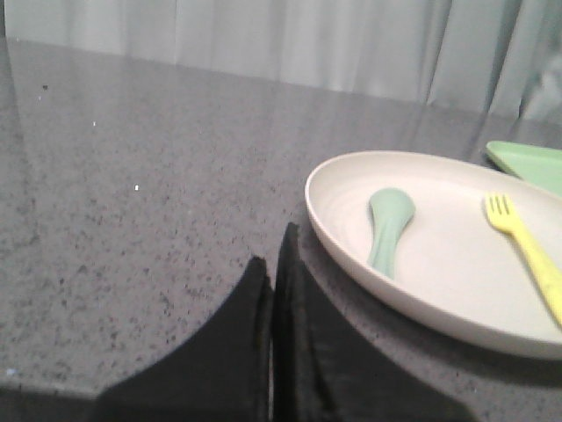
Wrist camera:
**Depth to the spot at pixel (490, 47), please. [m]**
About 0.706 metres.

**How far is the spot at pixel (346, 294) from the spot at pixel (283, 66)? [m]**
About 0.564 metres.

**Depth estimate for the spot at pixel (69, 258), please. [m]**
About 0.242 metres.

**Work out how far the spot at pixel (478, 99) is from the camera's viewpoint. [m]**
About 0.747 metres.

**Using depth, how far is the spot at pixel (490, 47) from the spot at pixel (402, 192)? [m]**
About 0.498 metres.

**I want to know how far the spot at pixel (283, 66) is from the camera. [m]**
About 0.740 metres.

